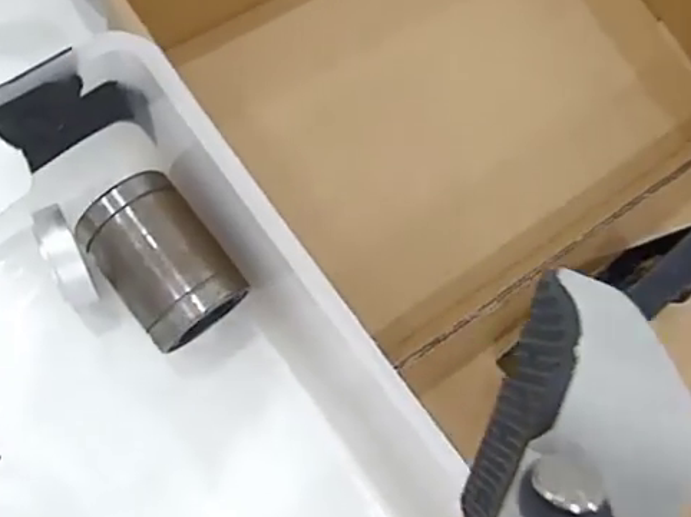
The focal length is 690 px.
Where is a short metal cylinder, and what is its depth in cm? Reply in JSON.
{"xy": [144, 235], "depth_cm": 30.0}
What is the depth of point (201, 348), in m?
0.345
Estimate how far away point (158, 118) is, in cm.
29.3
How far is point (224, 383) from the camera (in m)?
0.343
